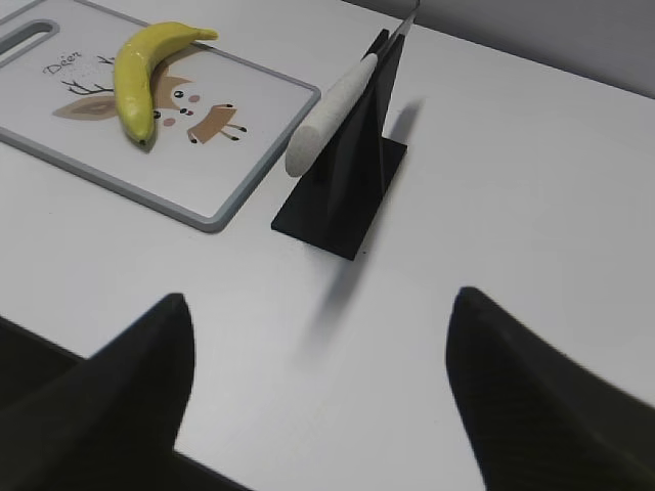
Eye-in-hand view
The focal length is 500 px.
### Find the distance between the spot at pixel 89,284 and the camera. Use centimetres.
roughly 38 cm

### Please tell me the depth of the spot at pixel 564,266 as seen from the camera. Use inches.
roughly 17 in

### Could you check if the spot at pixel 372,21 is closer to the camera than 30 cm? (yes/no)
no

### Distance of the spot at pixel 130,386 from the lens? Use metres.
roughly 0.08 m

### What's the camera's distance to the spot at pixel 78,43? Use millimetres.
roughly 550 mm

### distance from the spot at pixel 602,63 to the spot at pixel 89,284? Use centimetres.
roughly 62 cm

